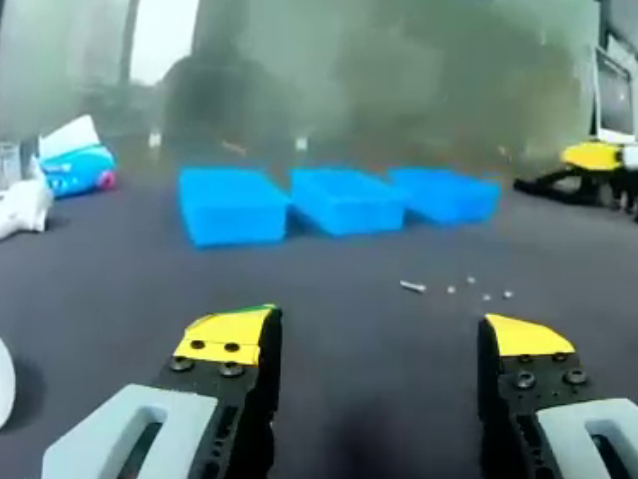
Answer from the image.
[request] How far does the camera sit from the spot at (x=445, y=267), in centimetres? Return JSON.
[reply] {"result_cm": 39.8}
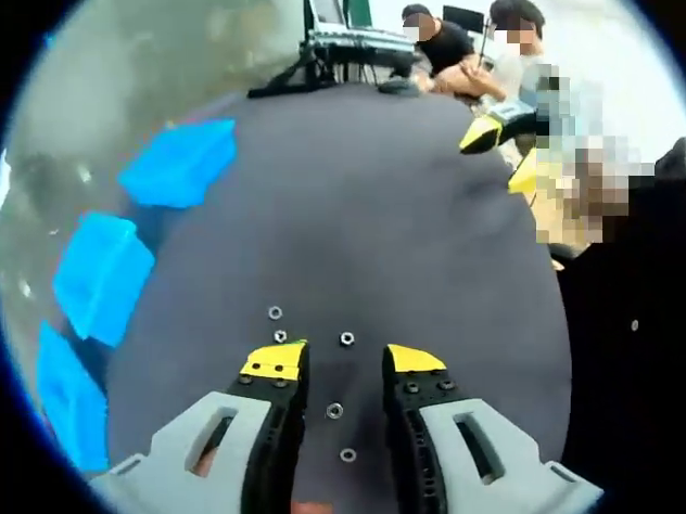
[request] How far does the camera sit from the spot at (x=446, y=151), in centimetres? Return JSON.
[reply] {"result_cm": 27.1}
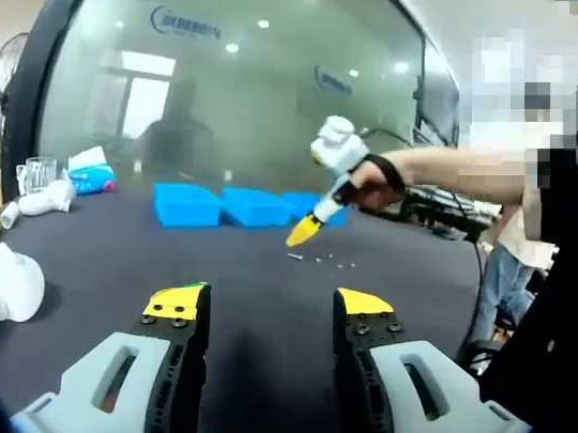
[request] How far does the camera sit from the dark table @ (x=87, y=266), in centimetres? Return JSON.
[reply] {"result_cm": 19.1}
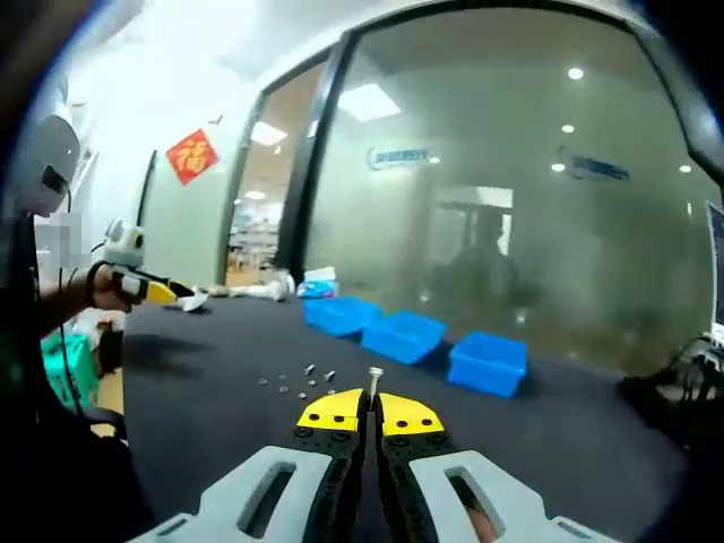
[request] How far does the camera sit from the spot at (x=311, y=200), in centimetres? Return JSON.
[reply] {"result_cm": 100.3}
